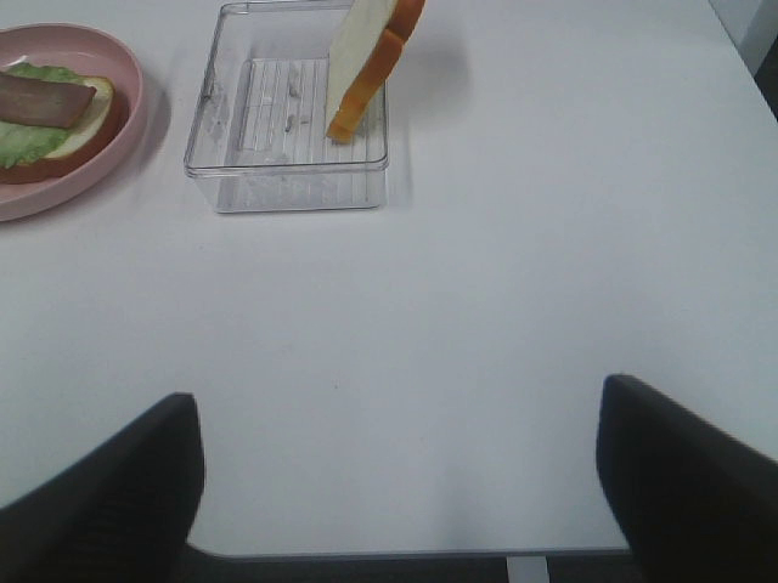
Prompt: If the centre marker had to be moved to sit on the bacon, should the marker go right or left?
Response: Left.

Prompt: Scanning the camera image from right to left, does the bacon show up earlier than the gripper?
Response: No.

